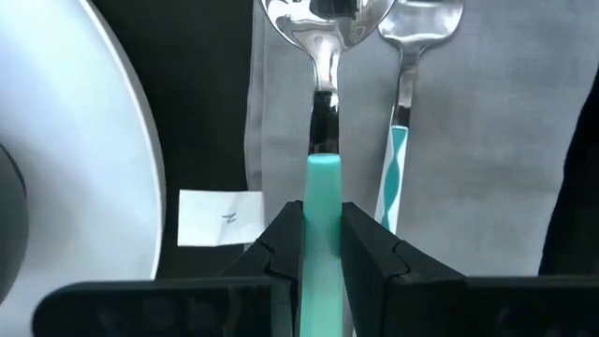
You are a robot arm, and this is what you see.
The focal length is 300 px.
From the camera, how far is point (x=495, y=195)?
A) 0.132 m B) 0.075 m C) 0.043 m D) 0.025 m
A)
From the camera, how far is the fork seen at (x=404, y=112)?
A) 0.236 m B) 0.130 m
B)
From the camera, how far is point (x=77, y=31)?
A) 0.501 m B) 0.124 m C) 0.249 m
B)
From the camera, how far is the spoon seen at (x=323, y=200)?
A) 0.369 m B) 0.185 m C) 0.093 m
C)
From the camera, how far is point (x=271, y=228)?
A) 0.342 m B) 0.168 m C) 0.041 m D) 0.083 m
D)
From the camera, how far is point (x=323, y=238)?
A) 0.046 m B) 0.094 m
B)
